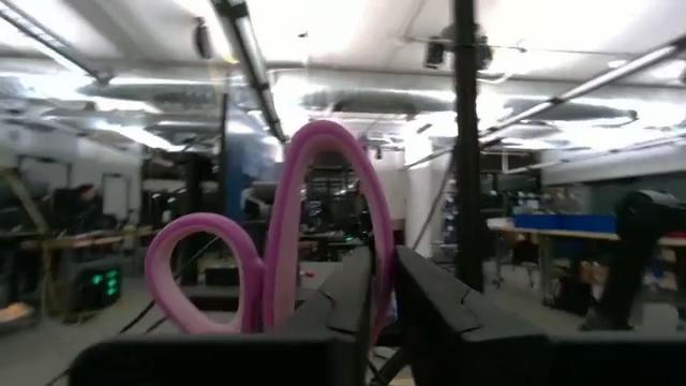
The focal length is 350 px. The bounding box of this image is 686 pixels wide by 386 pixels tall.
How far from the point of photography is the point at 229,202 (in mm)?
957

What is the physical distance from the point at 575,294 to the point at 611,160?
2.305 metres

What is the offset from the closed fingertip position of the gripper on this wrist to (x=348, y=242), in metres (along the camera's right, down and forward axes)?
(0.019, 0.432, 3.283)

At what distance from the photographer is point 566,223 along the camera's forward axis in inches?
149.37

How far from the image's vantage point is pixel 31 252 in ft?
12.057

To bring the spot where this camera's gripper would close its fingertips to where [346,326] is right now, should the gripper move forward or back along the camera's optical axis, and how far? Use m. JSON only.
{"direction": "back", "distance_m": 0.049}

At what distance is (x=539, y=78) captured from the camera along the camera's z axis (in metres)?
4.025

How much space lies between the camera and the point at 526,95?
157.52 inches

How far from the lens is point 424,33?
3.373m

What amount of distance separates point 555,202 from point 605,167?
0.829m

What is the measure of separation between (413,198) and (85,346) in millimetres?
4278

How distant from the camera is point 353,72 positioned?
406.9 centimetres

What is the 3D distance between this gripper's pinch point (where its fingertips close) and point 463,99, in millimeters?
570

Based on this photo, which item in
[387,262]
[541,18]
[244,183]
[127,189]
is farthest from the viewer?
[127,189]

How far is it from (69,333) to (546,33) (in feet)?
17.331

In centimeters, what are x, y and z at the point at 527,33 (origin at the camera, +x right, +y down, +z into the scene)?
(170.6, -152.6, 322.4)

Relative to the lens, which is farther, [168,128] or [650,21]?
[168,128]

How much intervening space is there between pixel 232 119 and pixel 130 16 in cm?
330.3

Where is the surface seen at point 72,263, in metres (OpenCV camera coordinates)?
(-3.164, 0.771, 3.972)

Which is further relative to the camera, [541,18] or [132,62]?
[132,62]

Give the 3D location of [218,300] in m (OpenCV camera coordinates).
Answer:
(-0.348, 0.284, 0.942)

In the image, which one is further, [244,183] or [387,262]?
[244,183]

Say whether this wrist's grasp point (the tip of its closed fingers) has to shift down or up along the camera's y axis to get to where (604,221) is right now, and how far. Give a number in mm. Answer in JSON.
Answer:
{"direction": "down", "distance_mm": 225}

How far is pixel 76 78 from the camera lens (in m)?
4.171

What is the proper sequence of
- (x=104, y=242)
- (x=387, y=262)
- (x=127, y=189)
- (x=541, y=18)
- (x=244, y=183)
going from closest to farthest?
(x=387, y=262)
(x=244, y=183)
(x=541, y=18)
(x=104, y=242)
(x=127, y=189)

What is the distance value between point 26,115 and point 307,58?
4016mm

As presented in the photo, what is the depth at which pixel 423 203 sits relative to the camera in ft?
17.571
